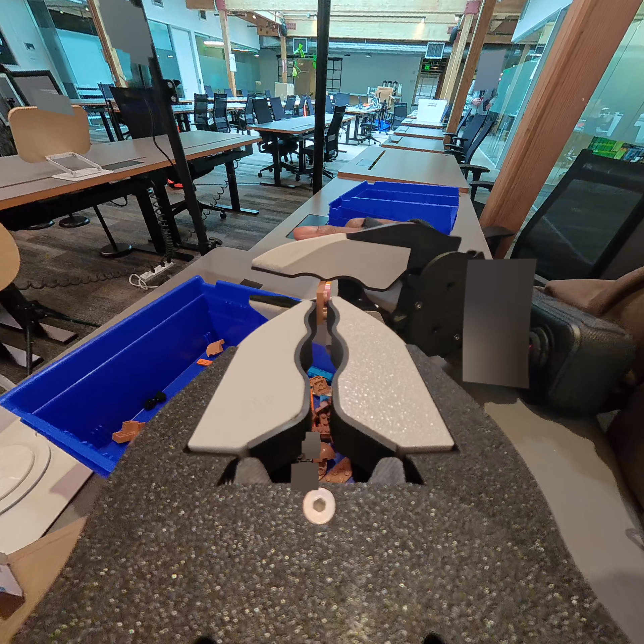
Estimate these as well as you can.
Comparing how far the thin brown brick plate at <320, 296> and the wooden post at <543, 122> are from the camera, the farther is the wooden post.
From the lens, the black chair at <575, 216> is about one hundred twenty centimetres away.
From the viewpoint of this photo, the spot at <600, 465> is thirty-two centimetres away.
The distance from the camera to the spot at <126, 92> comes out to two hundred twenty-seven centimetres.
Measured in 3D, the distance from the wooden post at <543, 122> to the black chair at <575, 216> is forty-three centimetres.
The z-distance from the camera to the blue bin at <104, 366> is twenty-seven centimetres.
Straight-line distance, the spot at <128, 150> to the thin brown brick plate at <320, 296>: two hundred fifty-four centimetres.
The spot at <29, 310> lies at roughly one hundred twenty-one centimetres from the camera.
